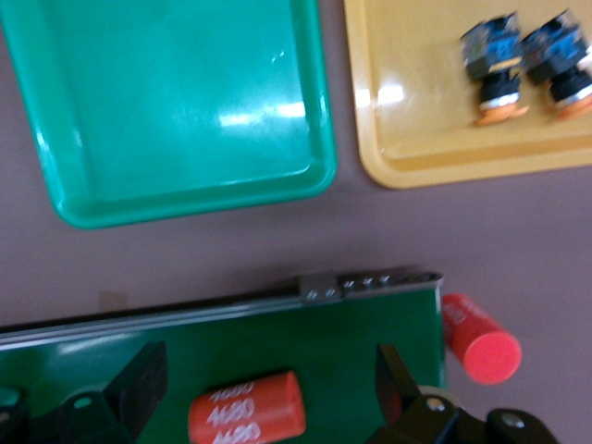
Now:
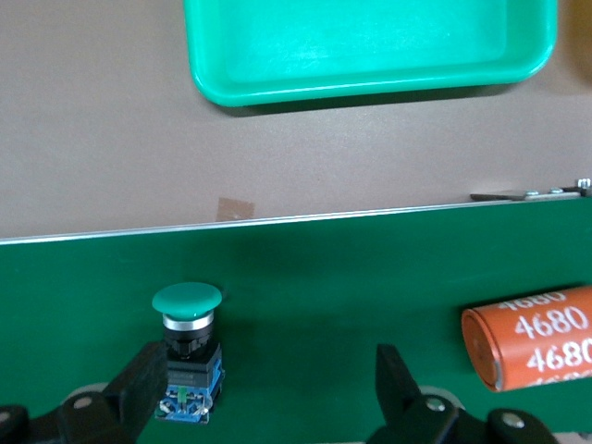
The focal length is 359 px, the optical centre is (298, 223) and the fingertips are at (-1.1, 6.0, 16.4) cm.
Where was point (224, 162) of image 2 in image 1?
[97, 264]
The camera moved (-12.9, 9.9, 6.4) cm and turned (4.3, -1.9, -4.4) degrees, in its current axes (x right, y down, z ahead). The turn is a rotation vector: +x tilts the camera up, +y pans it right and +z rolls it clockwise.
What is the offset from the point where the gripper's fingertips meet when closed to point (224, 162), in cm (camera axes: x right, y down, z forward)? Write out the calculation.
Match in image 1: (97, 264)
Lens distortion: small
Corrected for the turn = (97, 264) rotated by (-4.3, 1.9, 4.4) degrees = (107, 276)
Disparity in x = 107 - 224 = -117 px
Pixels from centre = 107 - 298 = -191 px
Depth = (focal length · move right - pixels from centre · move ahead) / disparity = (359 · (-12.9) - (-191) · 6.4) / (-117) = (-4631.1 - (-1222.4)) / (-117) = -3408.7 / (-117) = 29.1 cm
Right of the camera = (x - centre x) · depth / focal length = (224 - 298) · 29.1 / 359 = -6.0 cm
Down from the camera = (y - centre y) · depth / focal length = (162 - 223) · 29.1 / 359 = -4.9 cm
From the fingertips = (right, down, depth) - fingertips = (-6.0, -4.9, 29.1) - (-1.1, 6.0, 16.4) = (-4.9, -10.9, 12.7) cm
Between the fingers? no
